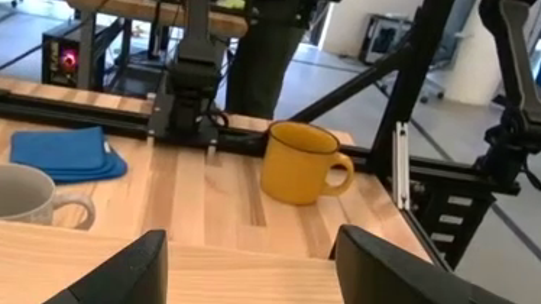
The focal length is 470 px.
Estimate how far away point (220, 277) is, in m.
0.34
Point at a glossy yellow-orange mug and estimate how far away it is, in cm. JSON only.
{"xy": [300, 159], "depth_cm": 69.1}
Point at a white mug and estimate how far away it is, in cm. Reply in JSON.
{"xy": [5, 191], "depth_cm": 50.6}
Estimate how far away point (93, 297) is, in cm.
7.1
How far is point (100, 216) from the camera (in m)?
0.61
